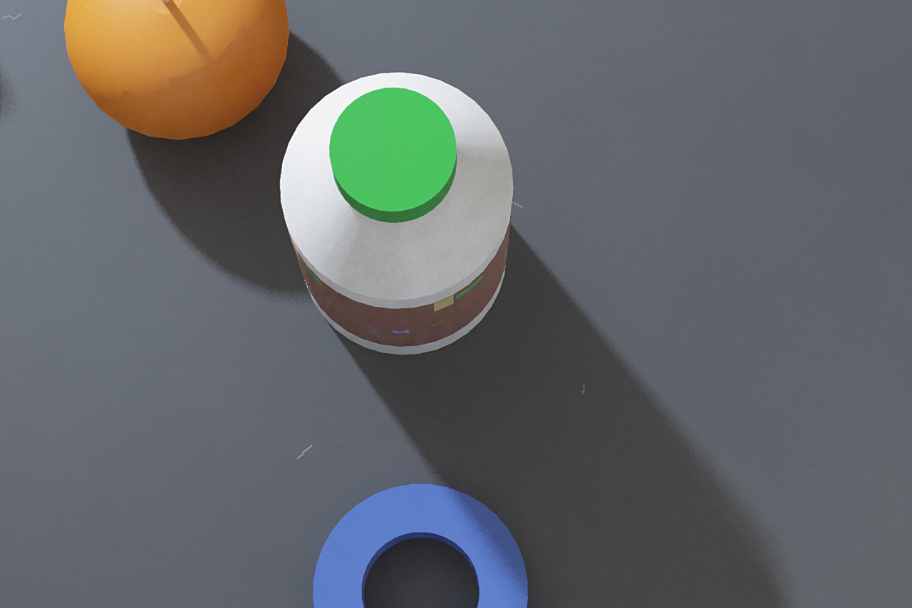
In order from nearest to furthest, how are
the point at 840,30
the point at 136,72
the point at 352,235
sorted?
the point at 352,235 < the point at 136,72 < the point at 840,30

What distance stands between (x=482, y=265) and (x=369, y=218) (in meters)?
0.04

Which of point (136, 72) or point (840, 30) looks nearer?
point (136, 72)

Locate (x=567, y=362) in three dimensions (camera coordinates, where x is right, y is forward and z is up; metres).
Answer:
(0.031, 0.710, -0.017)

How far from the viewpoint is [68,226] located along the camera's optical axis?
2.351 ft

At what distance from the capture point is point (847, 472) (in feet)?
2.31

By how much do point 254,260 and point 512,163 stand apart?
0.258 feet

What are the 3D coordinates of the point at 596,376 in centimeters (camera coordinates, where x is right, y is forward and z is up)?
(3.9, 70.9, -2.1)

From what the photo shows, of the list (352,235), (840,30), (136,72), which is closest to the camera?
(352,235)

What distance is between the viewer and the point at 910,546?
700mm

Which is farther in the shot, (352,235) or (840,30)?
(840,30)

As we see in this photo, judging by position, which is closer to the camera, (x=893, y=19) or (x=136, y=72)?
(x=136, y=72)

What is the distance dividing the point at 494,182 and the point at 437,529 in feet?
0.36

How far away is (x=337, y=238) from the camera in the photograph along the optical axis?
614 mm

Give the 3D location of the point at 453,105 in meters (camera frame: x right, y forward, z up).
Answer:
(-0.001, 0.623, 0.049)

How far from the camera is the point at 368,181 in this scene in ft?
1.93

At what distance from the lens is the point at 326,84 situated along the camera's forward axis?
724mm

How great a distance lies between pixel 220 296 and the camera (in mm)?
713

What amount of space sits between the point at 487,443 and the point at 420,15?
12.6cm

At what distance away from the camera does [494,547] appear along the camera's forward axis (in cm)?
68.1

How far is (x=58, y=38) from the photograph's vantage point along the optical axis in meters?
0.73

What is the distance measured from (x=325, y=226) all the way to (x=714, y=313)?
0.14 m

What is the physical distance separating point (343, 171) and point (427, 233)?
3.1cm
